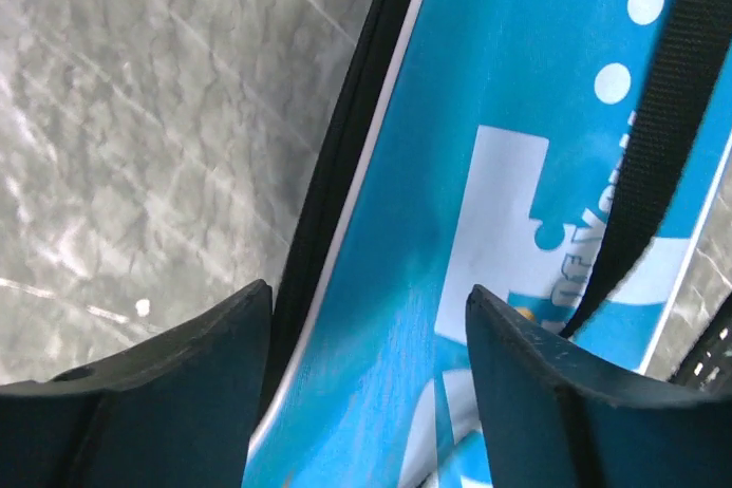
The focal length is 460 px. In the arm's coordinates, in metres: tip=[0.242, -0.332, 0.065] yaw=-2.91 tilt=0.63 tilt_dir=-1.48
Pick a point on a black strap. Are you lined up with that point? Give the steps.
Black strap: pixel (709, 2)
Spot straight below the gripper: (368, 272)
Offset right in the image: about 0.107 m
Offset up in the image: about 0.091 m
Image right, in the arm's axes = (cos(yaw), sin(yaw)) = (cos(-2.91), sin(-2.91)) = (-0.973, -0.230)
Image up, in the arm's axes = (-sin(yaw), cos(yaw)) = (0.230, -0.973)
Move = offset right * image right + offset up * image up = 0.107 * (-0.973, -0.230) + 0.091 * (0.230, -0.973) = (-0.083, -0.113) m
Goal = tip + move = (0.242, -0.332) + (-0.083, -0.113) = (0.159, -0.445) m
Length of the move = sqrt((-0.083)^2 + (-0.113)^2) = 0.140 m
Lined up (within 0.02 m)? 0.140 >= 0.02, so no
